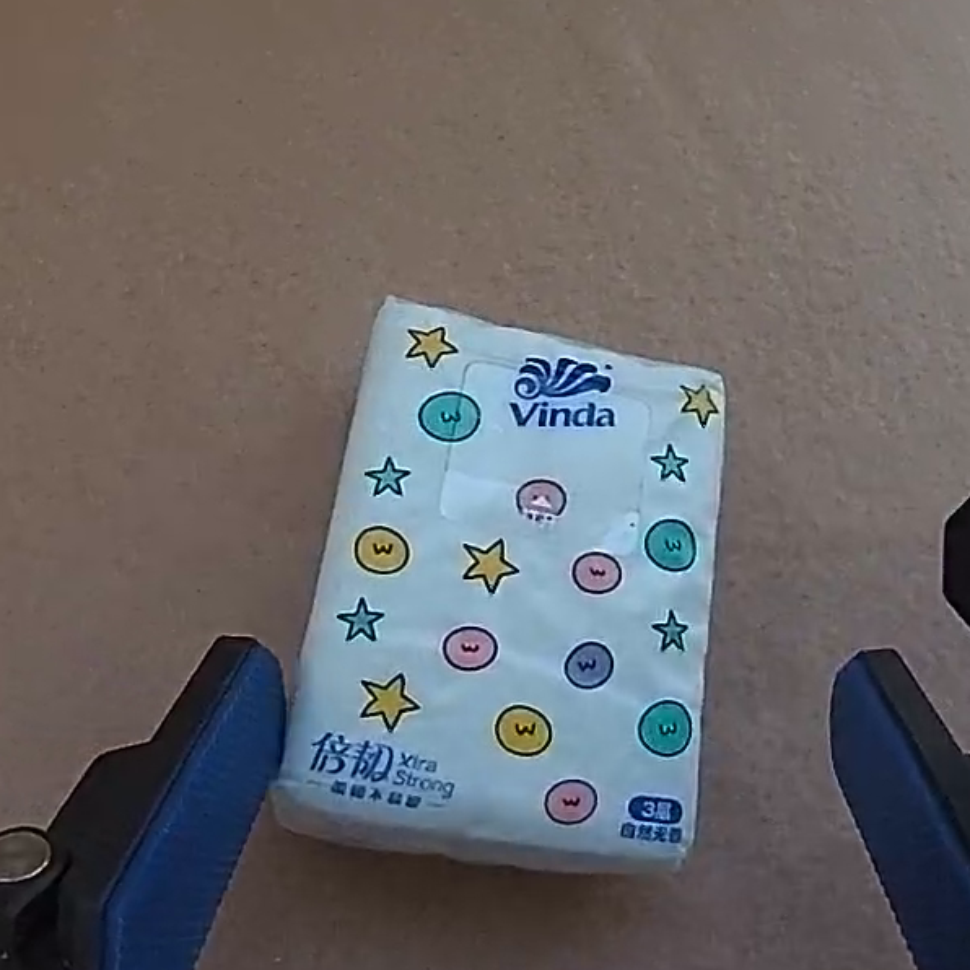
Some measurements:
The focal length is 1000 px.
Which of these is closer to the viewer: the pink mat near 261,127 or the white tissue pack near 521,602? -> the white tissue pack
